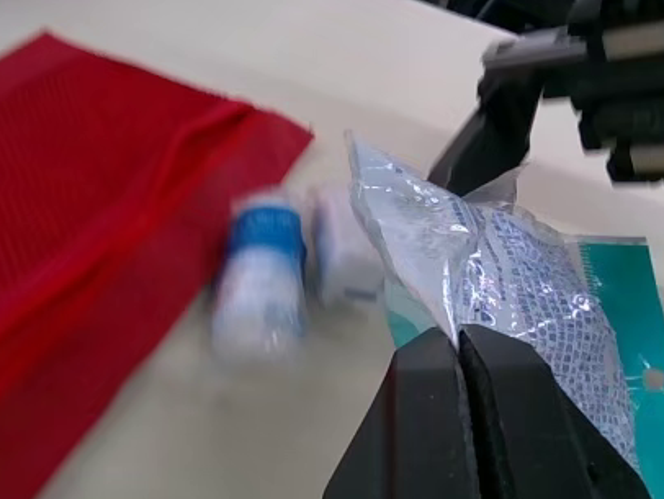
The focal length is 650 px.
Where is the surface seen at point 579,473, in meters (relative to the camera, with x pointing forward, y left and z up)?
(0.059, -0.024, -0.022)

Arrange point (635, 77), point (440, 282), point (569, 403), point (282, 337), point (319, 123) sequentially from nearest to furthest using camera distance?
point (569, 403)
point (440, 282)
point (635, 77)
point (282, 337)
point (319, 123)

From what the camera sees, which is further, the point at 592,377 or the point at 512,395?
the point at 592,377

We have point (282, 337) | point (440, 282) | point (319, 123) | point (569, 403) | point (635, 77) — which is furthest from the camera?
point (319, 123)

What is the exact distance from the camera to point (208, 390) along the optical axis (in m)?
0.226

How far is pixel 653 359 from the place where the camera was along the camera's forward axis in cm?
16.7

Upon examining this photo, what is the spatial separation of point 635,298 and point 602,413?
82mm

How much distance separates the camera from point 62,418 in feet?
0.666

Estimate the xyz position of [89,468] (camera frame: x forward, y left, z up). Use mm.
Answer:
(194, 72, -65)

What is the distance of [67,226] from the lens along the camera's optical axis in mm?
262

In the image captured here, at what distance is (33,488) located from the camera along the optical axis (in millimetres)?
186

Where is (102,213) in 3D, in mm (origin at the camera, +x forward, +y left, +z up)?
(272, 93, 14)

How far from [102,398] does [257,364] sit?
54mm

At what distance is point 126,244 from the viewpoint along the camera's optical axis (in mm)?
261

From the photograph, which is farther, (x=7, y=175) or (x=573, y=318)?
(x=7, y=175)

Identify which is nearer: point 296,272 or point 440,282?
point 440,282

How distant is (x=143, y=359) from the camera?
229mm

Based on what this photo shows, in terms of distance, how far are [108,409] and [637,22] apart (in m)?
0.191

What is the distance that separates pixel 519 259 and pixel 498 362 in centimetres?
5.1

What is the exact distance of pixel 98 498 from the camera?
0.188 metres

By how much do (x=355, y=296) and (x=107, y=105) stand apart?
0.174m

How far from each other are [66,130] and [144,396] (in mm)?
160

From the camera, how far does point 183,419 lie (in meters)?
0.214
